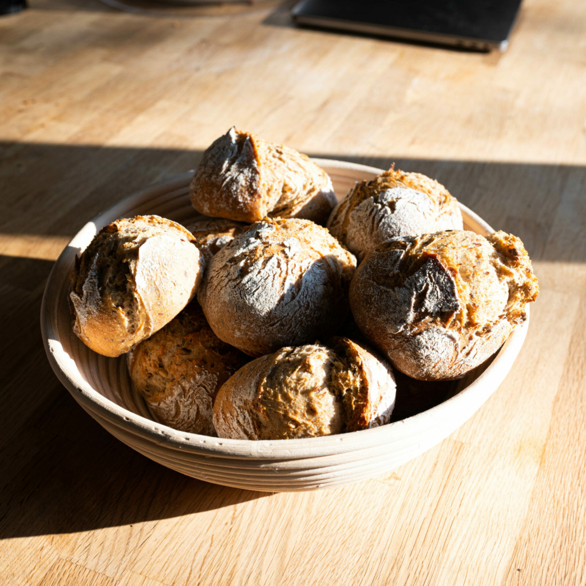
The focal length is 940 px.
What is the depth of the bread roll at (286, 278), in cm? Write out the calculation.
Endpoints: (197, 292), (347, 292)
Physical size ≈ 7.6 cm
Size in the image = 347 - 197 = 150 px
Distance = focal length * physical size / size in the image = 940 * 7.6 / 150 = 47.6 cm
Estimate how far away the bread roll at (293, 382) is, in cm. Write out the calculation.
Endpoints: (213, 406), (395, 381)
Physical size ≈ 8.7 cm
Size in the image = sqrt((395 - 213)^2 + (406 - 381)^2) = 184 px
Distance = focal length * physical size / size in the image = 940 * 8.7 / 184 = 44.4 cm
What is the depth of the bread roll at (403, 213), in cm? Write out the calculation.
Endpoints: (328, 231), (449, 192)
Physical size ≈ 7.0 cm
Size in the image = sqrt((449 - 328)^2 + (231 - 192)^2) = 127 px
Distance = focal length * physical size / size in the image = 940 * 7.0 / 127 = 51.8 cm
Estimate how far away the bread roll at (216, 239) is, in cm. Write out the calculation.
Endpoints: (204, 260), (244, 223)
Physical size ≈ 3.1 cm
Size in the image = sqrt((244 - 204)^2 + (260 - 223)^2) = 54 px
Distance = focal length * physical size / size in the image = 940 * 3.1 / 54 = 54.0 cm
